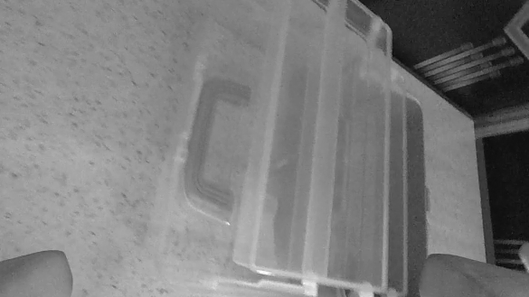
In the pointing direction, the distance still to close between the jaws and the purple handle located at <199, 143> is 22.6cm.
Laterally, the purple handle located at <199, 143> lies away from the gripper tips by 4.2cm left.
